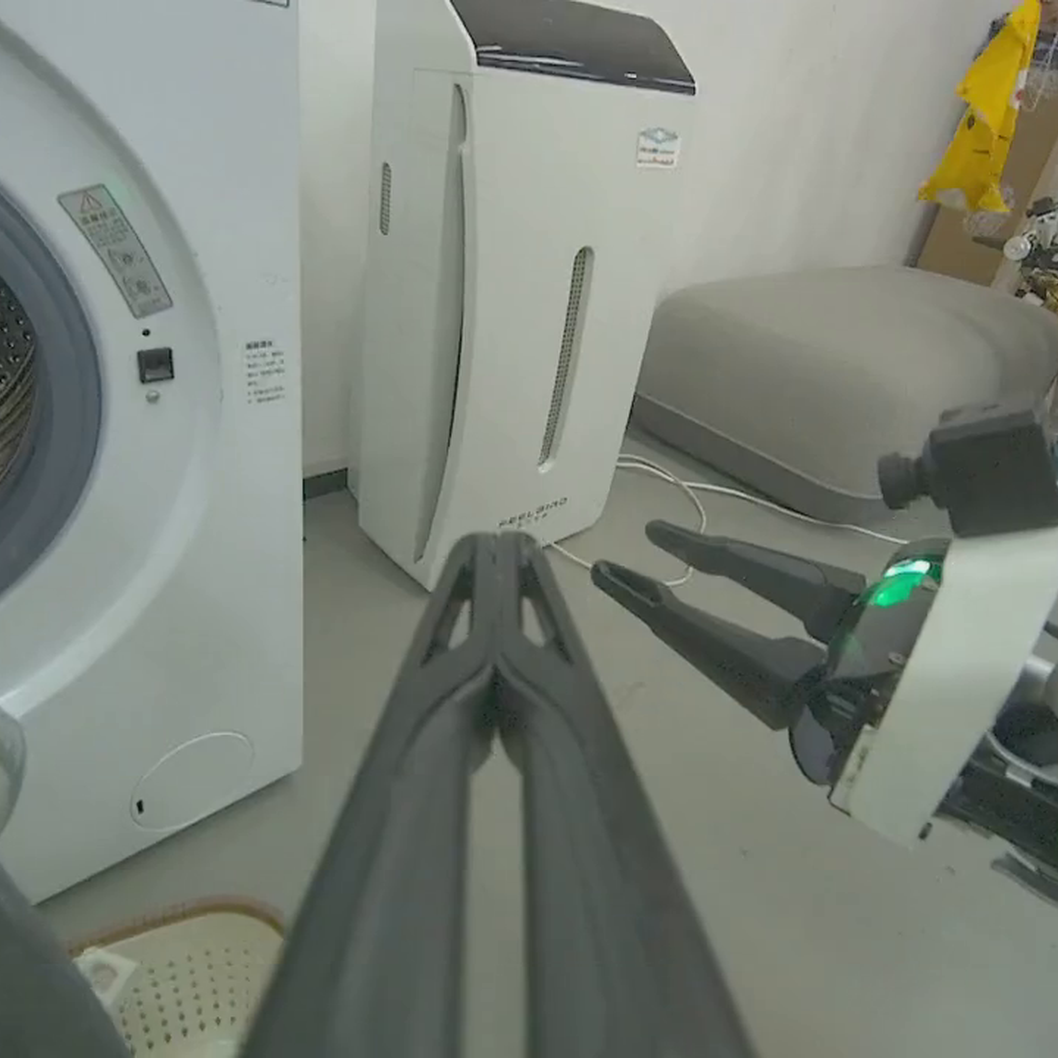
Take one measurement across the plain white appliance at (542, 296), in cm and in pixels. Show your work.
Real size ≈ 39.2 cm
Opposite edges: (365, 285), (654, 303)
Size in pixels = √((654 − 365)² + (303 − 285)²) = 290 px
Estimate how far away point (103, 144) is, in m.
0.389
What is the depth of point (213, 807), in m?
0.695
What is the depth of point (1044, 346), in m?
1.552
